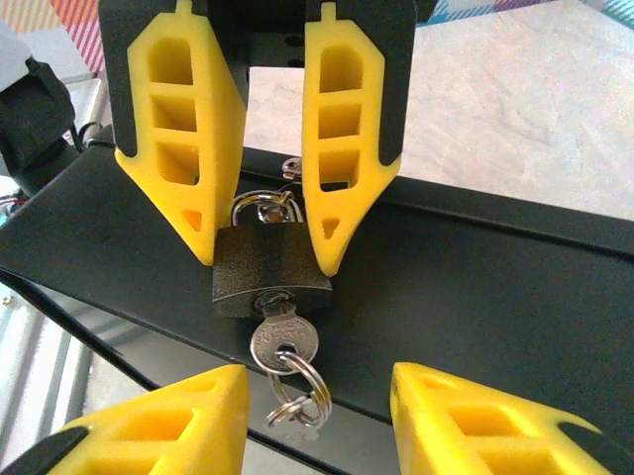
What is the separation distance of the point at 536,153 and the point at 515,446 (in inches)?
16.53

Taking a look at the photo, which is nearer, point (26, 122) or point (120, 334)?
point (120, 334)

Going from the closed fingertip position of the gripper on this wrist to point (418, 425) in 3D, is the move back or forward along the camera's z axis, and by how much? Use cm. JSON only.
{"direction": "back", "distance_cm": 2.4}

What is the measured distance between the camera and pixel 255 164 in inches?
6.14

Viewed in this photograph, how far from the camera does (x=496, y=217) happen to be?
0.413ft

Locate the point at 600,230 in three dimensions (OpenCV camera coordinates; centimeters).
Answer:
(8.9, -0.3, 11.8)

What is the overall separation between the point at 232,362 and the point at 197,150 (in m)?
0.059

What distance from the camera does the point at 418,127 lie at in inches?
17.83

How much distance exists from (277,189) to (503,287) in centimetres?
8.4

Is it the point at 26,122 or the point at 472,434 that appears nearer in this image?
the point at 472,434

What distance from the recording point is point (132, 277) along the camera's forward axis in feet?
0.425

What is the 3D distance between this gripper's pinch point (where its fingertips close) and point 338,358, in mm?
14

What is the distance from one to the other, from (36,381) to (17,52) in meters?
0.265

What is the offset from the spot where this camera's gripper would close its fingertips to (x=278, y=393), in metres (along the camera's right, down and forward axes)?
(-0.011, 0.007, 0.012)

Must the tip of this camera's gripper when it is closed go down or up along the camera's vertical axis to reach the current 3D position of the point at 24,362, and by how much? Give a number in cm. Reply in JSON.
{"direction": "down", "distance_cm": 6.5}

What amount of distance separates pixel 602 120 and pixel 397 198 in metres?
0.427

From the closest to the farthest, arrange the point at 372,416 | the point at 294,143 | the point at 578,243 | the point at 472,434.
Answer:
1. the point at 472,434
2. the point at 372,416
3. the point at 578,243
4. the point at 294,143

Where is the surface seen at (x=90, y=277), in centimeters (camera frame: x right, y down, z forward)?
(-7.6, 1.3, 13.2)

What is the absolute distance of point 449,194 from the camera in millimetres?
135

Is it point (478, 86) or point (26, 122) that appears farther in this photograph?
point (478, 86)

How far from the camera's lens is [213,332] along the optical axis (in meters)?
0.114

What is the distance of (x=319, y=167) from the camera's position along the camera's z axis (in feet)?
0.337

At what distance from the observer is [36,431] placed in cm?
27.7

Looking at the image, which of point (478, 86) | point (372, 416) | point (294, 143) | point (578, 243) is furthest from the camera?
point (478, 86)

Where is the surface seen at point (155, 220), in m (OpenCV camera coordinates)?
(-0.059, -0.007, 0.145)

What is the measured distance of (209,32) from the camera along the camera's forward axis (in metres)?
0.091

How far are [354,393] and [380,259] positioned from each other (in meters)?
0.042
